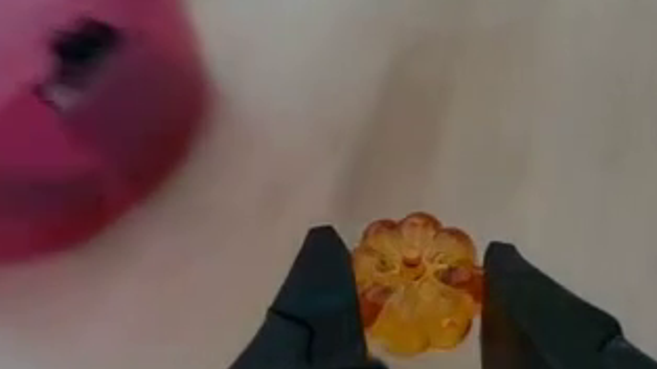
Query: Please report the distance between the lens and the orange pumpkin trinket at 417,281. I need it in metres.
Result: It's about 0.104 metres away.
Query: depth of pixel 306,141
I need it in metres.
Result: Around 0.202 metres.
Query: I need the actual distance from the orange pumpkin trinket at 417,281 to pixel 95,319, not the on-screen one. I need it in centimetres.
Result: My estimate is 10.7 centimetres.
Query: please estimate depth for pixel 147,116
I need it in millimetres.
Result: Maybe 191 millimetres.
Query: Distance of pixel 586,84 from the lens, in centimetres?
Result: That's 18.3 centimetres.
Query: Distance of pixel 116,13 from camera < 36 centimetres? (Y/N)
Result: Y.
